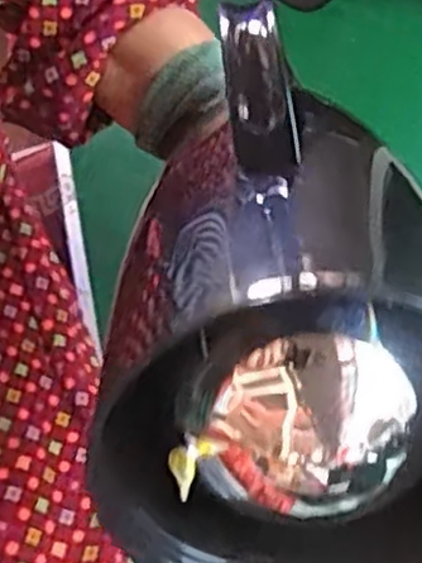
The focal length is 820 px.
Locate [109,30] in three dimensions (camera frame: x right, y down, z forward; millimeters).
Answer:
(-49, -118, 382)

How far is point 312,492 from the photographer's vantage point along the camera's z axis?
283 millimetres

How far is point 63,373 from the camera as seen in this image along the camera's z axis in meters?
0.482

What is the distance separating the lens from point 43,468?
1.482 feet

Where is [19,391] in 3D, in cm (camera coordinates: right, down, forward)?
(-9.8, 5.4, 46.5)

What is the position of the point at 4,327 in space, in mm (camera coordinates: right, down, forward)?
(-111, 22, 479)

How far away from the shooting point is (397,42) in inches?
23.78

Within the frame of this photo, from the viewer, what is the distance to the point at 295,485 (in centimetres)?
28.2

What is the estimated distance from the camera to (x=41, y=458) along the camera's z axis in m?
0.454

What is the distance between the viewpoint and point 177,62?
15.56 inches

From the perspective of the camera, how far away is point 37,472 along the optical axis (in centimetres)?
44.9

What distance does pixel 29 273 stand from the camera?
0.500 meters

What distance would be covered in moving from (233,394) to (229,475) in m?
0.025
